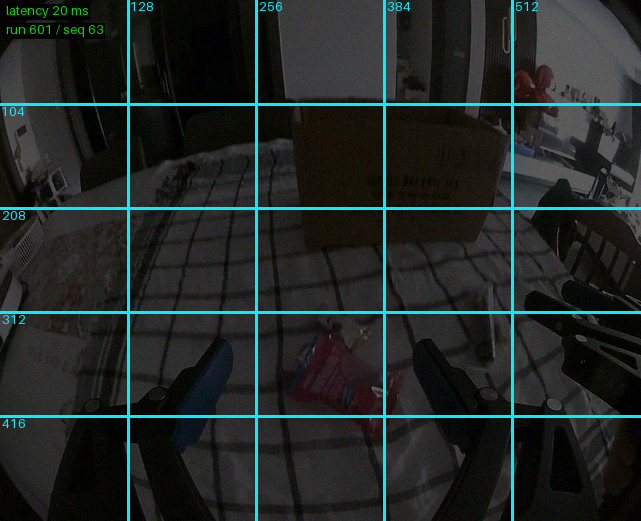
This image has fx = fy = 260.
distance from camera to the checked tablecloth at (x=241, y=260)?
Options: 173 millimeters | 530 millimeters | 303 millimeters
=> 303 millimeters
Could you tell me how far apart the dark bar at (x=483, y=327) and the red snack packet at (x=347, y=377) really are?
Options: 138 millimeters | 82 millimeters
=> 138 millimeters
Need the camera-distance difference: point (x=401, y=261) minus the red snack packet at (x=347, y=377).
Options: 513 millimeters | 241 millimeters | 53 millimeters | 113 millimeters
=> 113 millimeters
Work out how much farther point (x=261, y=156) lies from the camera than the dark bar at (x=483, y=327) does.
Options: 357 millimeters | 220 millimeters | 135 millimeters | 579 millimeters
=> 357 millimeters
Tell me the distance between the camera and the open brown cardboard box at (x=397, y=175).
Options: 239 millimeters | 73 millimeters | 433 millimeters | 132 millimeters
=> 239 millimeters
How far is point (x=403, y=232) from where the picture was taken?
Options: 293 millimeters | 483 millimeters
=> 293 millimeters
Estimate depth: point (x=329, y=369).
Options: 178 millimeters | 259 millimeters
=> 178 millimeters
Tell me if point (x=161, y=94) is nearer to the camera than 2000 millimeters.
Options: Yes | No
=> Yes
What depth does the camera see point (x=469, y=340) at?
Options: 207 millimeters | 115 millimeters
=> 207 millimeters
